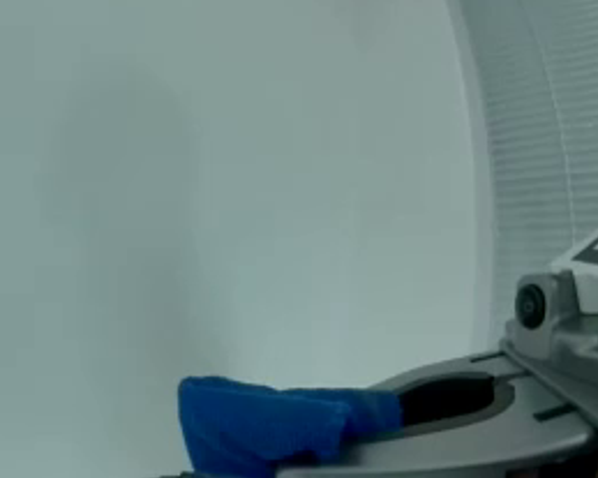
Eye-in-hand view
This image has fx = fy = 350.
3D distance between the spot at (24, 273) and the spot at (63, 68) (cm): 27.7
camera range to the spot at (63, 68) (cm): 37.2
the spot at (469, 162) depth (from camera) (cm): 75.5
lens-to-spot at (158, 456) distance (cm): 41.7
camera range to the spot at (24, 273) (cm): 31.3
